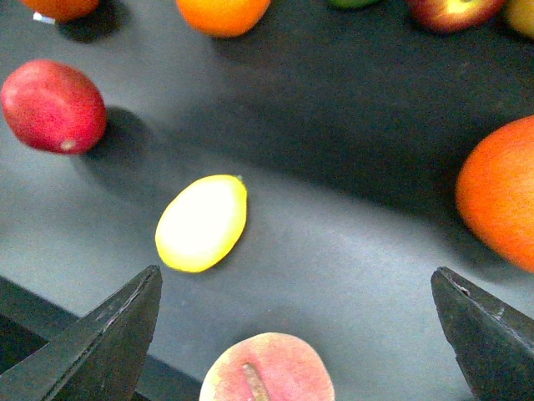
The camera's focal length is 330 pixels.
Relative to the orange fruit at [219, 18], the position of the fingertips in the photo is lower.
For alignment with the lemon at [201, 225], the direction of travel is left.
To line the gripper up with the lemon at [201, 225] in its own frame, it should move 0.05 m to the left and 0.06 m down.
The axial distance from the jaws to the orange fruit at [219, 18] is 0.25 m.
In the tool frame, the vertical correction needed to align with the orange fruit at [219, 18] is 0.07 m up.
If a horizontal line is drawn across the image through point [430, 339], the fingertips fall above it.
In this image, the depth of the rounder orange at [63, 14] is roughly 0.34 m.
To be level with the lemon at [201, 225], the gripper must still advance 0.12 m.
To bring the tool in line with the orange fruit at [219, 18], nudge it left.
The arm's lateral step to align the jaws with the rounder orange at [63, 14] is 0.22 m to the left.
